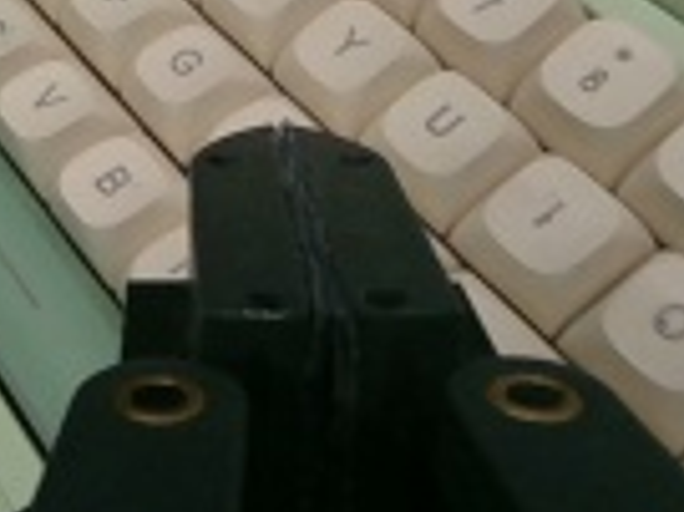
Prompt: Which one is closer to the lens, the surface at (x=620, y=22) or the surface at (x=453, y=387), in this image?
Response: the surface at (x=453, y=387)

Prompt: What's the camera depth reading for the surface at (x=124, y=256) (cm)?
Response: 14.2 centimeters

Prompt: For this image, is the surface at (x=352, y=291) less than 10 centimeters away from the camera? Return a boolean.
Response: true

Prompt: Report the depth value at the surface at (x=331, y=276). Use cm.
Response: 7.4 centimeters

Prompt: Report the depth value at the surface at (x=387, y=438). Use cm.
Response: 7.4 centimeters

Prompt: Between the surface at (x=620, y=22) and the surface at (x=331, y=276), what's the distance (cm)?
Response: 8.7 centimeters

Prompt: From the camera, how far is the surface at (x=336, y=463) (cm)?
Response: 7.4 centimeters

